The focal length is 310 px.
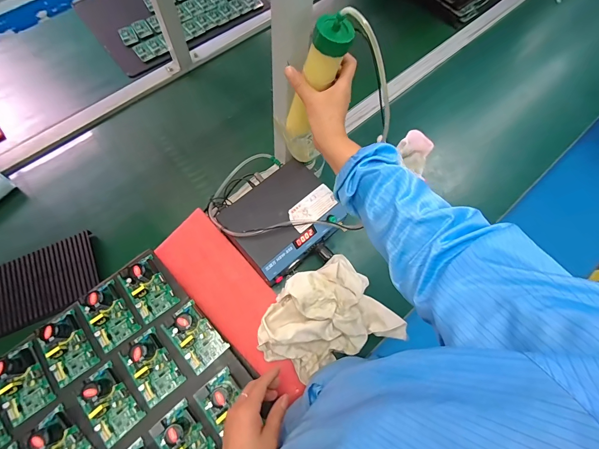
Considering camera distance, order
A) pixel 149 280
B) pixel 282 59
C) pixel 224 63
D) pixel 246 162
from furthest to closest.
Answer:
1. pixel 224 63
2. pixel 246 162
3. pixel 149 280
4. pixel 282 59

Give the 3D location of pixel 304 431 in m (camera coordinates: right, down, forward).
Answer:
(0.005, 0.230, 0.345)

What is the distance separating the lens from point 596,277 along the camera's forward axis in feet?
5.081

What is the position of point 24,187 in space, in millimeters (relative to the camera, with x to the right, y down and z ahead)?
(-645, -86, 699)

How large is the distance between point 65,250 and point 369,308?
63.3cm

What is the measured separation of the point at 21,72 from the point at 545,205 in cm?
243.7

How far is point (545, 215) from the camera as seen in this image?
1.880 meters

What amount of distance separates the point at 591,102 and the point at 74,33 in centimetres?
159.3

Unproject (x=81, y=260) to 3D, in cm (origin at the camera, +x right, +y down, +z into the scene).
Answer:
(-45.3, 7.4, 62.4)

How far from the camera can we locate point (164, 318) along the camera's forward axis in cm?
54.5

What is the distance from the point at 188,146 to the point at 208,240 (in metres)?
0.284

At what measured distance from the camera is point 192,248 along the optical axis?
0.646m

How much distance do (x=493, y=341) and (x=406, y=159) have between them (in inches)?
22.39

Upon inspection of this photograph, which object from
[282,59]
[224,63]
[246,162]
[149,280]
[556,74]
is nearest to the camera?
[282,59]

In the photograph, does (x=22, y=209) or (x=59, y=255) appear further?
(x=22, y=209)

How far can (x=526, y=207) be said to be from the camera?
1.868m

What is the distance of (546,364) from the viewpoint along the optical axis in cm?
19.0

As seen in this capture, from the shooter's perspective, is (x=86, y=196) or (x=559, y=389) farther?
(x=86, y=196)

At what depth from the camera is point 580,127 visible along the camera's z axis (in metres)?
1.024

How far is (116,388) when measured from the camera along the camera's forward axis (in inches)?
19.65

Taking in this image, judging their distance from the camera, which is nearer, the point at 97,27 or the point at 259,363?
the point at 259,363

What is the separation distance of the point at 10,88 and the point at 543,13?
1639 mm

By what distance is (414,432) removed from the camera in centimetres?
22.5
